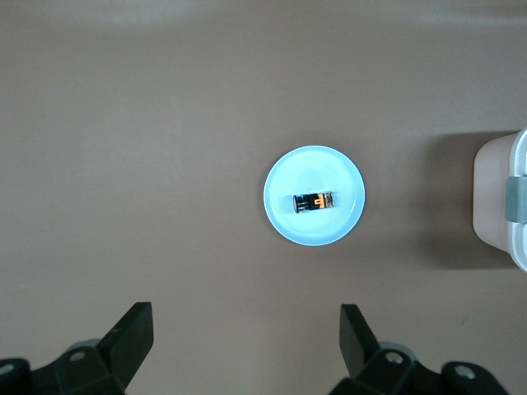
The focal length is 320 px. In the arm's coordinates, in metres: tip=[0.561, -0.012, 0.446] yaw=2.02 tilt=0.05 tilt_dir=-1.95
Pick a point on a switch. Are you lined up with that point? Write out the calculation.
Switch: pixel (313, 202)
Spot straight below the gripper: (269, 221)
Error right in the image ≈ 0.080 m
Error up in the image ≈ 0.038 m
Image right, in the arm's axes = (cos(yaw), sin(yaw)) = (cos(2.02), sin(2.02)) = (-0.434, 0.901)
Image up, in the arm's axes = (-sin(yaw), cos(yaw)) = (-0.901, -0.434)
Move = error right · image right + error up · image up = 0.080 · (-0.434, 0.901) + 0.038 · (-0.901, -0.434) = (-0.069, 0.056) m
New position = tip + move = (0.561, -0.012) + (-0.069, 0.056) = (0.492, 0.044) m
Length of the move = √((-0.069)² + 0.056²) = 0.089 m
Lined up (within 0.02 m)? 0.089 ≥ 0.02, so no
